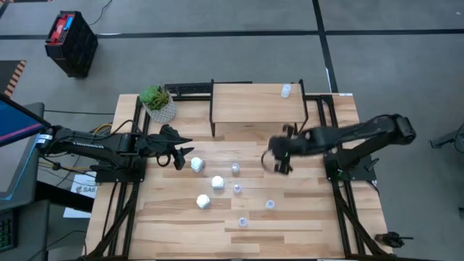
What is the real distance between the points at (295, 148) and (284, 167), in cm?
13.4
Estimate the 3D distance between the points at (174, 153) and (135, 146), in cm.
14.4
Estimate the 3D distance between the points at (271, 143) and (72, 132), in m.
0.637
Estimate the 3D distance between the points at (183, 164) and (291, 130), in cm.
40.8
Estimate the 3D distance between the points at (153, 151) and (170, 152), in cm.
11.2
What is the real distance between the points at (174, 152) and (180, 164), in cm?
6.4
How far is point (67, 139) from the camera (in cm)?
70.7
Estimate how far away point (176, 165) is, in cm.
81.8
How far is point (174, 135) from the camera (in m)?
0.796
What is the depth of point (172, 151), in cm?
84.4
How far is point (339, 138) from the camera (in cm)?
65.7
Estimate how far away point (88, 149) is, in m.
0.824
